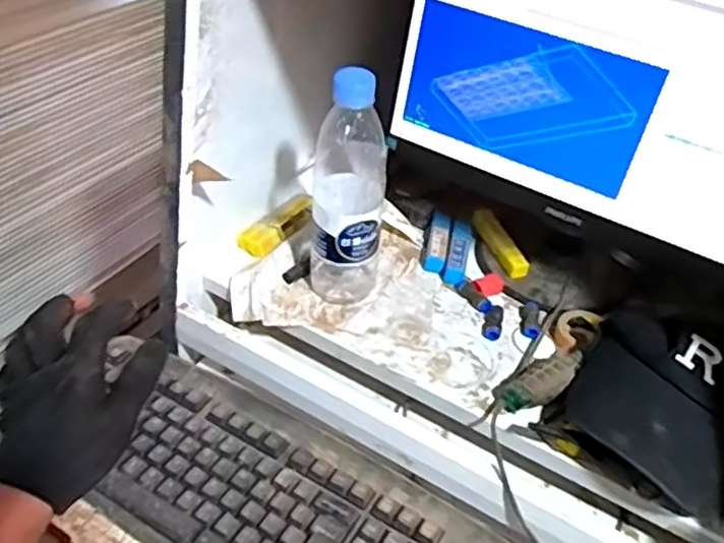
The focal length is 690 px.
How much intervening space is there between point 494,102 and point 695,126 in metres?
0.180

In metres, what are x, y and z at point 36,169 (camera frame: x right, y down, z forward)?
(-0.781, -0.245, 1.663)

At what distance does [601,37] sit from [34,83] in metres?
1.396

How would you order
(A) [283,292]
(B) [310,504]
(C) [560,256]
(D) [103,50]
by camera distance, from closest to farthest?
1. (B) [310,504]
2. (A) [283,292]
3. (C) [560,256]
4. (D) [103,50]

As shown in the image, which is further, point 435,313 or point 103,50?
point 103,50

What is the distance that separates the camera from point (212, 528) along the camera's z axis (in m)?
0.525

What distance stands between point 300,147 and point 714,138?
0.399 m

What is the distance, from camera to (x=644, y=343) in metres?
0.556

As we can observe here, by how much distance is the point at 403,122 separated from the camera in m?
0.741

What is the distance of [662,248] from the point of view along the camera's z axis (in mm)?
731

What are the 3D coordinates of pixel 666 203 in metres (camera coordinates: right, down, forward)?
(0.277, -0.061, 0.631)

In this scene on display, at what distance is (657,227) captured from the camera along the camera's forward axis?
642 millimetres

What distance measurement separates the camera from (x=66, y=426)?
0.479 meters

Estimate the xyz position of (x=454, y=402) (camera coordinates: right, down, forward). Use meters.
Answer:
(0.079, 0.112, 0.593)

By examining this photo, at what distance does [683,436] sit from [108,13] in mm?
1648

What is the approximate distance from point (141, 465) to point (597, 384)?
37.6 centimetres

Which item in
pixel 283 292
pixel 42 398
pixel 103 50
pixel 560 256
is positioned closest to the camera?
pixel 42 398

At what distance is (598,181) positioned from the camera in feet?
2.146

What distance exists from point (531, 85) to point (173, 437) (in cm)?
45.0

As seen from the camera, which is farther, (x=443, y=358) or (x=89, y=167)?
(x=89, y=167)

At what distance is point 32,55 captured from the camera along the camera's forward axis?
1554mm

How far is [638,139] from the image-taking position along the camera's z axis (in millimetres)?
620

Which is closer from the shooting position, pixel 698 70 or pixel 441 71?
pixel 698 70
